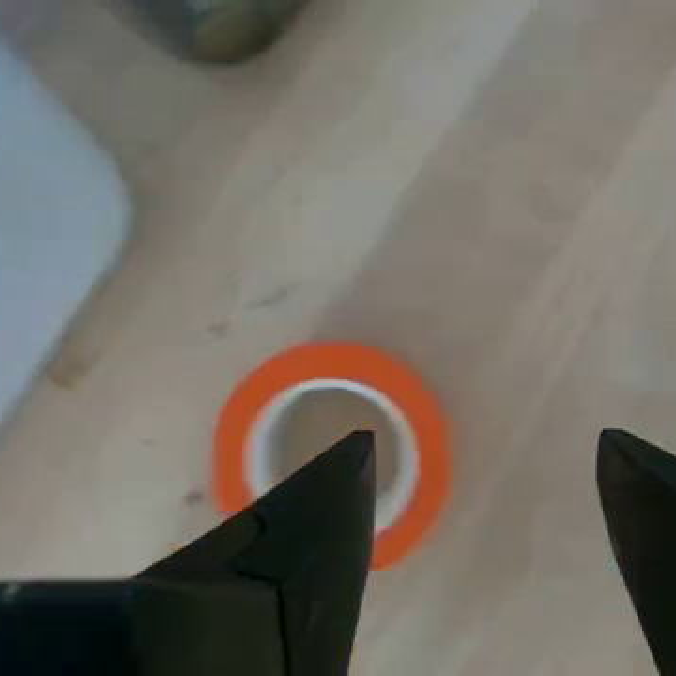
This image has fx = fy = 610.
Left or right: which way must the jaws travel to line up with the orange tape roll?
left
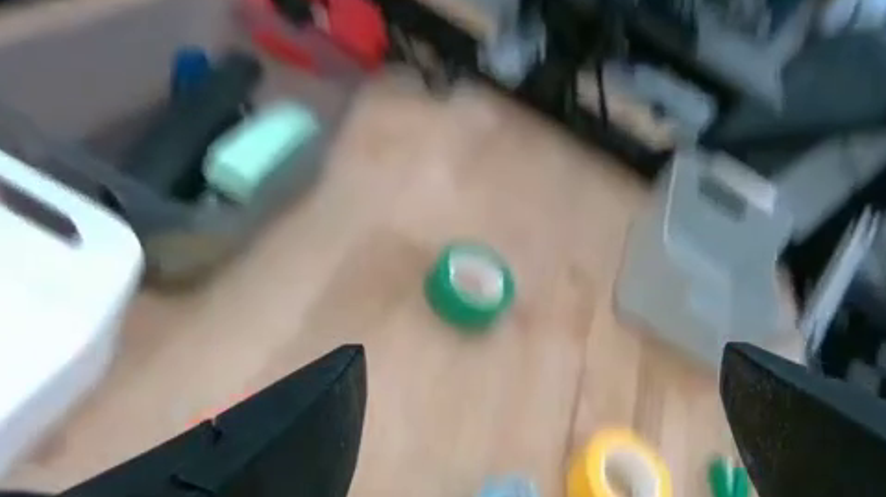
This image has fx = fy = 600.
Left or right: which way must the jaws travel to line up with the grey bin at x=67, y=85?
left
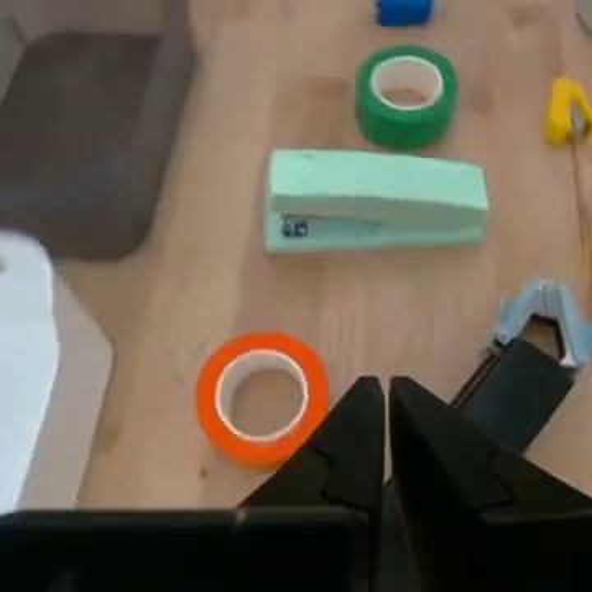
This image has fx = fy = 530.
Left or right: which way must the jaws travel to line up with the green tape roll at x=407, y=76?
right
